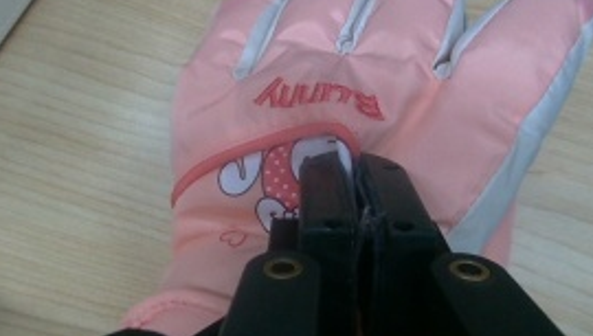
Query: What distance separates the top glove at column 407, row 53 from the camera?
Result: ~14.0 centimetres
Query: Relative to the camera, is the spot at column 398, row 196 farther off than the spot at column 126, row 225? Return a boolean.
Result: false
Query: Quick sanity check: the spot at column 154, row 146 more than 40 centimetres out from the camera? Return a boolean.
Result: false
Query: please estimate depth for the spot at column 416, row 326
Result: ~7.9 centimetres
